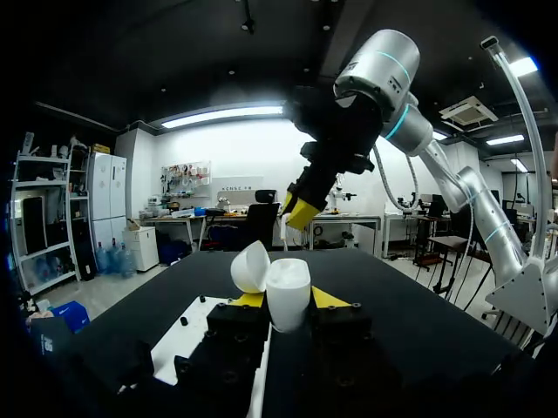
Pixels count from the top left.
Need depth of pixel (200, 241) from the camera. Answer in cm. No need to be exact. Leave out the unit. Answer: 257
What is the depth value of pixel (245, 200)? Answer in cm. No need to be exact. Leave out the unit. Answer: 310
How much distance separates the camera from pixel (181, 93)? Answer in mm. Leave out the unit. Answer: 2319
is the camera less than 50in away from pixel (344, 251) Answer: Yes
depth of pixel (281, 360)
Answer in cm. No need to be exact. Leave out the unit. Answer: 18
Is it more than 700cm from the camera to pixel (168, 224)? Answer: No
